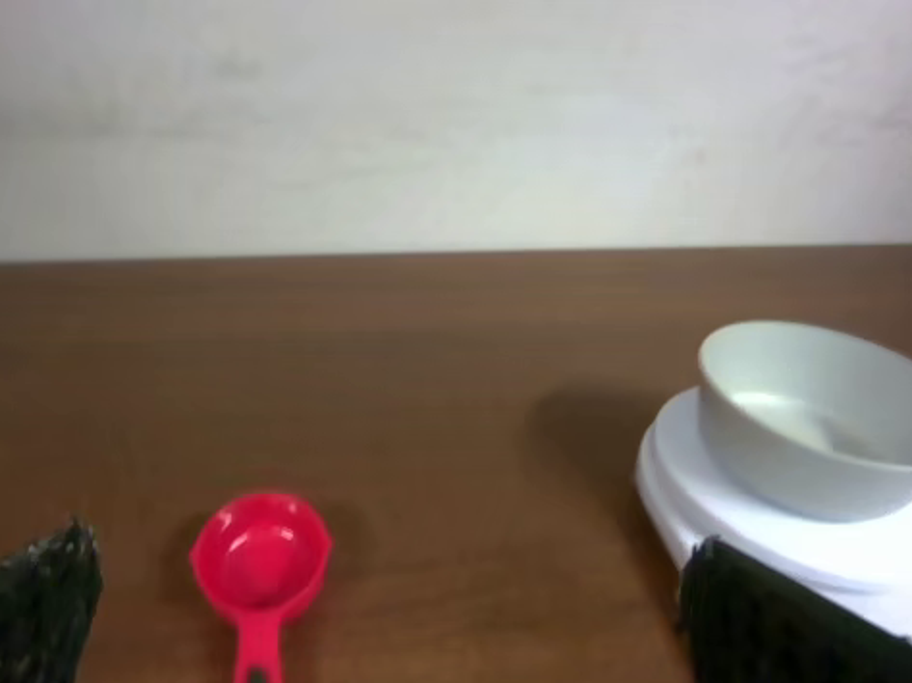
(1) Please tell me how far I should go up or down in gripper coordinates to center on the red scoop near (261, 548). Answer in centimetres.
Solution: 14.2 centimetres down
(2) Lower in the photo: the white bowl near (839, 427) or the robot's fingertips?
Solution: the robot's fingertips
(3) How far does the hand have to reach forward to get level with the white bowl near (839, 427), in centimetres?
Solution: 21.7 centimetres
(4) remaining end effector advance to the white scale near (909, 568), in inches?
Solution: 5.2 inches
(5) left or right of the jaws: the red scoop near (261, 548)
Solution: left
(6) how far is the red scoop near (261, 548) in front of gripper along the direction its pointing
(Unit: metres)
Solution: 0.152 metres
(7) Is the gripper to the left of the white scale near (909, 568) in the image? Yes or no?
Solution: yes
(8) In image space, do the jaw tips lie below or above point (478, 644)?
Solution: above
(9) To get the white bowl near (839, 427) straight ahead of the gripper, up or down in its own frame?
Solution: down
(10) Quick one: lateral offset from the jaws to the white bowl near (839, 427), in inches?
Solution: 9.5 inches right
